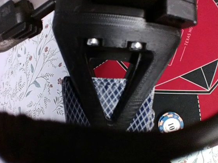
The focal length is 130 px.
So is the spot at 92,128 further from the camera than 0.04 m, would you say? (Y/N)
Y

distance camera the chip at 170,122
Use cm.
The camera is 18.9 cm from the chip at 170,122.

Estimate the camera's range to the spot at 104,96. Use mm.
84 mm, roughly.

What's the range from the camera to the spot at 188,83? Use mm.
Roughly 193 mm.

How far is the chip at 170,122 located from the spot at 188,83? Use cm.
Looks like 7.0 cm.

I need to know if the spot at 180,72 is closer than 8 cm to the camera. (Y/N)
N

